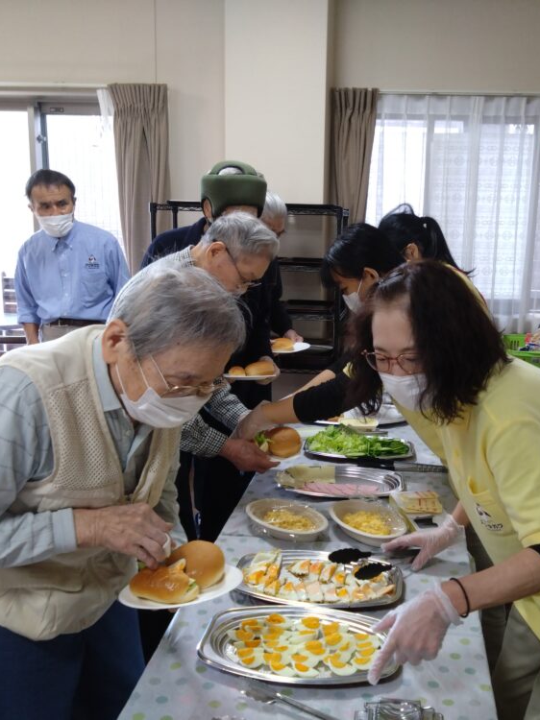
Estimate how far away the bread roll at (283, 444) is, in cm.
205.1
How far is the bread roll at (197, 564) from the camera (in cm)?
126.5
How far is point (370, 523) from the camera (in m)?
1.691
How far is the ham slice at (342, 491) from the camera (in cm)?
193.9
